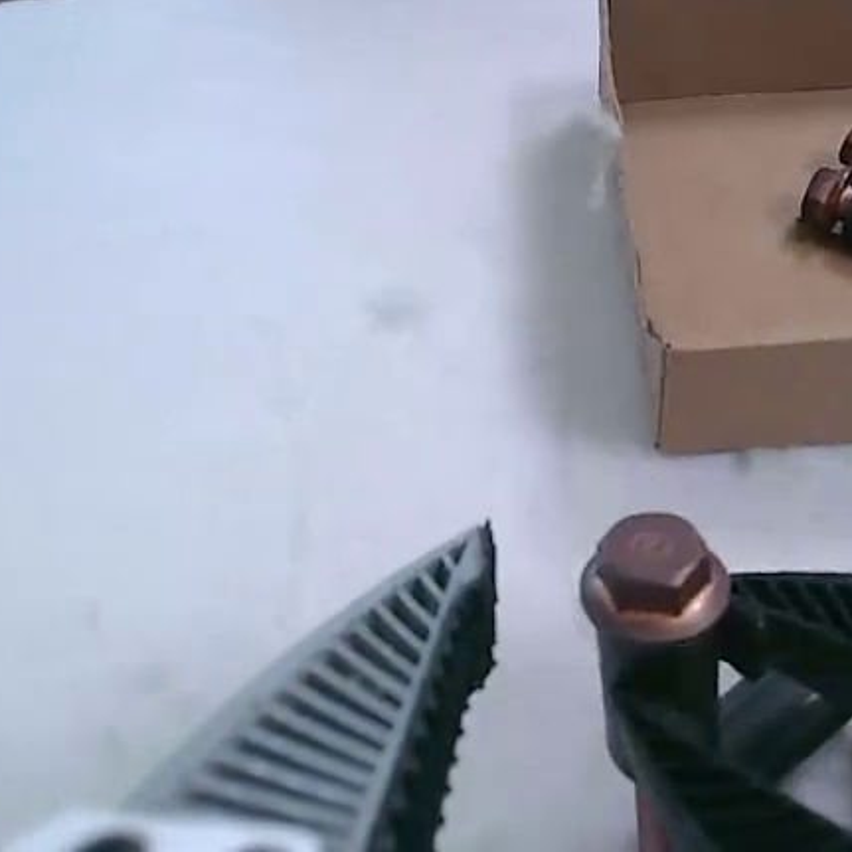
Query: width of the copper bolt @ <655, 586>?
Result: 2.0 cm
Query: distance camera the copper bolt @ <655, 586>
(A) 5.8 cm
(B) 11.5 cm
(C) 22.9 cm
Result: (B) 11.5 cm
